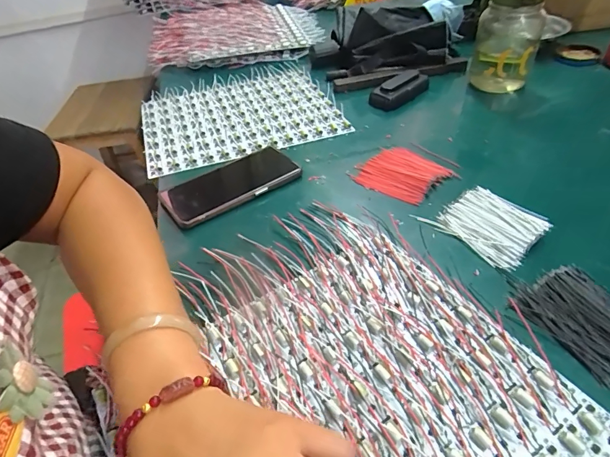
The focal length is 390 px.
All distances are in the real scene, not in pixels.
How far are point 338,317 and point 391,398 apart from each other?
77 millimetres

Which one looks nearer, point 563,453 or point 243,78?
point 563,453

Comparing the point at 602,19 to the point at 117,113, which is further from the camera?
the point at 117,113

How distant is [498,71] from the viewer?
60.3cm

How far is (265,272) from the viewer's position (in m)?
0.372

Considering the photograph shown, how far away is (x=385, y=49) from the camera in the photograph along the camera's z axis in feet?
2.183

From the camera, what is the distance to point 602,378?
11.11 inches

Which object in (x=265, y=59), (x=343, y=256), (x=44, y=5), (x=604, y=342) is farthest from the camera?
(x=44, y=5)

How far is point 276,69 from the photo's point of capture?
73.5cm

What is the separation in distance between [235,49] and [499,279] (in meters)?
0.650

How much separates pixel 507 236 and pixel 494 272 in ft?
0.147

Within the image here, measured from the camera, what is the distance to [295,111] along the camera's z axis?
0.609 m

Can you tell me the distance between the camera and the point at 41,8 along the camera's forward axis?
1182 millimetres

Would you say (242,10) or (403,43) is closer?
(403,43)

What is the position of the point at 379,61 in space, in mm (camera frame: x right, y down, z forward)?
(129, -288, 674)

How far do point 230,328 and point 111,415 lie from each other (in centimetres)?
10.4

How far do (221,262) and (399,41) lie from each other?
50.7 cm

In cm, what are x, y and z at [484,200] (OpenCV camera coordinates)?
(19.0, -3.0, 41.3)

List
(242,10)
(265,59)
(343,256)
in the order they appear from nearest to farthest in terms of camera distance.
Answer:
1. (343,256)
2. (265,59)
3. (242,10)

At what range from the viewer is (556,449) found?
252 mm

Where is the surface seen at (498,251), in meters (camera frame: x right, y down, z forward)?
(0.185, 0.022, 0.375)

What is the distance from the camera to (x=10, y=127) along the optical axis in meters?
0.277

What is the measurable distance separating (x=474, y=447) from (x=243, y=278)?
223mm
